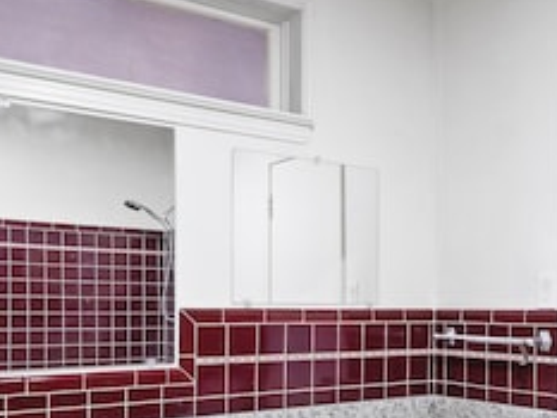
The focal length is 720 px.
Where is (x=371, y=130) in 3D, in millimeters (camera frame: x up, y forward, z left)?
(280, 2686, -352)

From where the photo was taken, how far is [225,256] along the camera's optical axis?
2.32 meters

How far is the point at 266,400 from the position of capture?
7.65 ft

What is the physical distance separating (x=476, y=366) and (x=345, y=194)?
0.79 metres

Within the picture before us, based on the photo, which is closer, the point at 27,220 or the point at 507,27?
the point at 27,220

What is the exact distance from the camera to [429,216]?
279 centimetres

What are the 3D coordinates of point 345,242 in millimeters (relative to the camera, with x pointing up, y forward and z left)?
(-127, 2580, -247)

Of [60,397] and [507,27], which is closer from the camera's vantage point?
[60,397]

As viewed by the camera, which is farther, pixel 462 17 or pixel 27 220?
pixel 462 17

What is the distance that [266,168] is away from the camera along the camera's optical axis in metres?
2.42

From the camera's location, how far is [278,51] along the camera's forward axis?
2.63m

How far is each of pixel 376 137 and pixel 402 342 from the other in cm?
78

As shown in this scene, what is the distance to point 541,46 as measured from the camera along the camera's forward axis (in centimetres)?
244

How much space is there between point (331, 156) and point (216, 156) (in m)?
0.46

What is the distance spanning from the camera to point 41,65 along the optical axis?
7.02 ft

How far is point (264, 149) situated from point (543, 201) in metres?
0.95

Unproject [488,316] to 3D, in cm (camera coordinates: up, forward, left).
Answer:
(-39, 251, -76)

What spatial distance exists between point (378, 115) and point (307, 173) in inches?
15.9

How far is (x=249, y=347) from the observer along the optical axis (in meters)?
2.32

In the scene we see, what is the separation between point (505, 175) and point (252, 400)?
118 centimetres

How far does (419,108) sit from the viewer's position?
2.82m
